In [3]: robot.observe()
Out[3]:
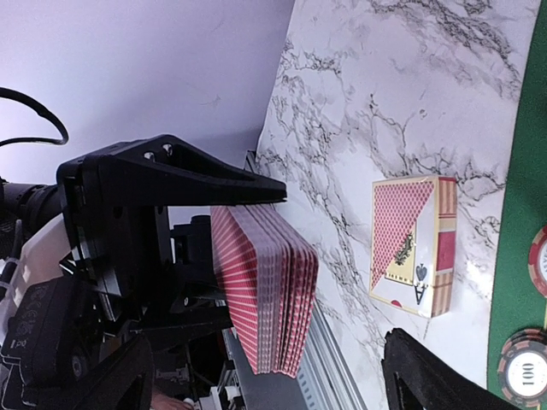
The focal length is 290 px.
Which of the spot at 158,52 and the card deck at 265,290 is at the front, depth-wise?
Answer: The card deck at 265,290
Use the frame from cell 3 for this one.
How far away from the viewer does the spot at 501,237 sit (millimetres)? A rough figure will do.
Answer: 129 millimetres
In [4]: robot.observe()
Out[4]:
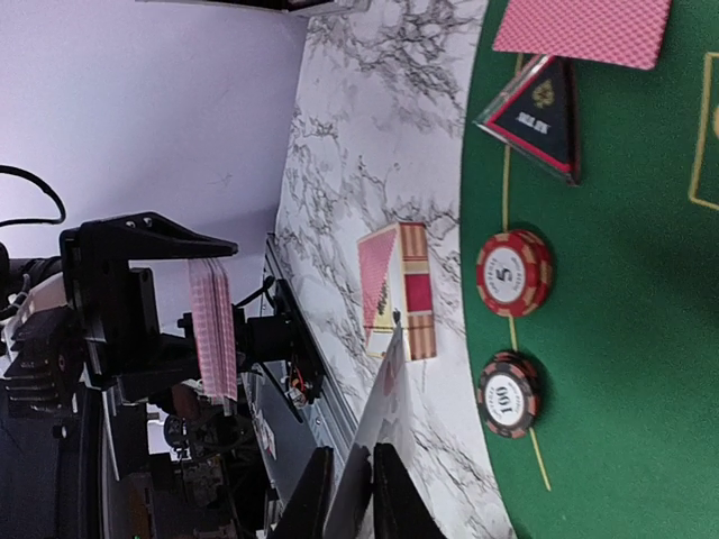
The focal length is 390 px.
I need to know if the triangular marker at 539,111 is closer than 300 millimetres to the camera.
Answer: Yep
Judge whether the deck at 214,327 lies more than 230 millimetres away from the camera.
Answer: Nope
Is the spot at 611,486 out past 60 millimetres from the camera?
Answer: Yep
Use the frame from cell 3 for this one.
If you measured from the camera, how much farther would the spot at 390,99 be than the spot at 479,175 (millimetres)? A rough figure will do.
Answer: 73 millimetres
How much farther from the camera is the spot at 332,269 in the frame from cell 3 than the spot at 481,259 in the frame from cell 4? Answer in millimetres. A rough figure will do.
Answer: 113 millimetres
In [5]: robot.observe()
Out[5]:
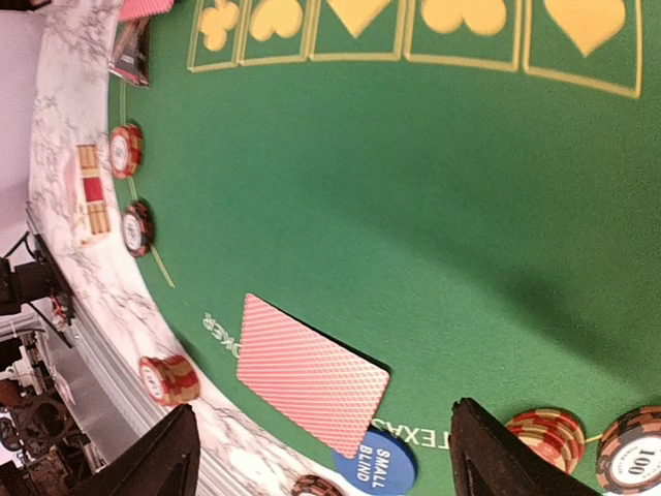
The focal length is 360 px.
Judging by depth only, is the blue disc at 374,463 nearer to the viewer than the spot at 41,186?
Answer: Yep
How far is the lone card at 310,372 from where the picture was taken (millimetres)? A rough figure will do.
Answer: 176 millimetres
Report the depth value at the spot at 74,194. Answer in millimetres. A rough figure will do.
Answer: 288 millimetres
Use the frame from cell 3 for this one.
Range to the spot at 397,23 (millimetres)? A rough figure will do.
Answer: 199 millimetres
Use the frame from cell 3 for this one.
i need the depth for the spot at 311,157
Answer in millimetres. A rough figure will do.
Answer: 347 millimetres
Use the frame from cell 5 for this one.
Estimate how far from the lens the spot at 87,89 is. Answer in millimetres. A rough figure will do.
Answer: 289 millimetres
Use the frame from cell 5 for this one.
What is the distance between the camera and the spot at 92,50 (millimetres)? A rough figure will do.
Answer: 276 millimetres
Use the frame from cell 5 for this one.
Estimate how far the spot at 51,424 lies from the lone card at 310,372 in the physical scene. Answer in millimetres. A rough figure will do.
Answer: 3215 millimetres
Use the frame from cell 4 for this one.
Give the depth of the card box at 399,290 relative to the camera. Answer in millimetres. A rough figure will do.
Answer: 247 millimetres
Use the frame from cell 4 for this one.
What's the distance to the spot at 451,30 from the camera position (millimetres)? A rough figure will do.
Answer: 212 millimetres
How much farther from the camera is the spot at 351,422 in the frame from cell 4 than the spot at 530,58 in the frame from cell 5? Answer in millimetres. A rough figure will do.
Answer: 278 millimetres
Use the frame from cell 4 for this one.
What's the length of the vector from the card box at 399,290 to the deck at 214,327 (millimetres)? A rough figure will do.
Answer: 123 millimetres
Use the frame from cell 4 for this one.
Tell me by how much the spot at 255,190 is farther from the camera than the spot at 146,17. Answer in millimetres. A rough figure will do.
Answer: 220 millimetres
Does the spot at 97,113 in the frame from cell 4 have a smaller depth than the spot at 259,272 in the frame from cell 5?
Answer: Nope
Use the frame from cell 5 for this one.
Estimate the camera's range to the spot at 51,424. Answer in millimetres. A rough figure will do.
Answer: 2060 millimetres
